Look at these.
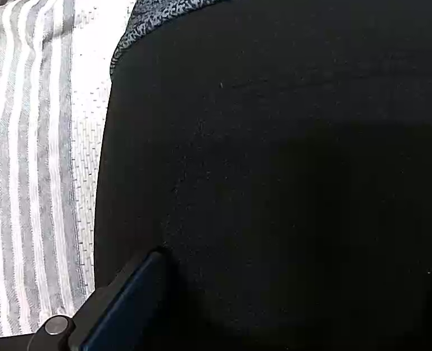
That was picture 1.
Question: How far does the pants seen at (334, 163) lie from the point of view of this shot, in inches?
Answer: About 3.9in.

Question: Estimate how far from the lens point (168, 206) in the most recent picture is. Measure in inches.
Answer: About 4.5in.

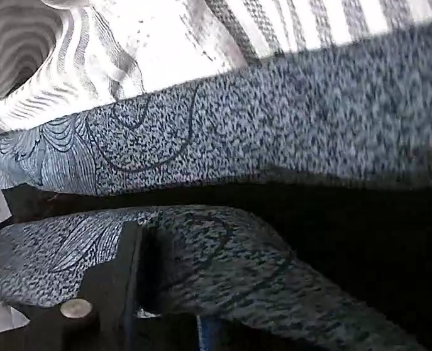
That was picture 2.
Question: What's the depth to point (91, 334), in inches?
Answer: About 2.9in.

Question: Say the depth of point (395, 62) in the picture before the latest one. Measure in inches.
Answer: About 3.9in.

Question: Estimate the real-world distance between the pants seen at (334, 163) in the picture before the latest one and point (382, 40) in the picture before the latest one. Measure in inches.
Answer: About 1.8in.

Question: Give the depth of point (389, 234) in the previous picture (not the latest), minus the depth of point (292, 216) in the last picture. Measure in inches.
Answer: -1.0in.

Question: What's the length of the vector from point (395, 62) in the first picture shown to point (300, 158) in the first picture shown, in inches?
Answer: About 1.8in.

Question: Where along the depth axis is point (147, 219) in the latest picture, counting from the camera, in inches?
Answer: About 5.1in.

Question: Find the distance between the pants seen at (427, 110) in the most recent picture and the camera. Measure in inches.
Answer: About 3.1in.

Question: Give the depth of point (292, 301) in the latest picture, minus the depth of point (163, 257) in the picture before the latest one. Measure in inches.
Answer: -0.8in.

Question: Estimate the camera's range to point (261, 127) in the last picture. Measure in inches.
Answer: About 4.4in.

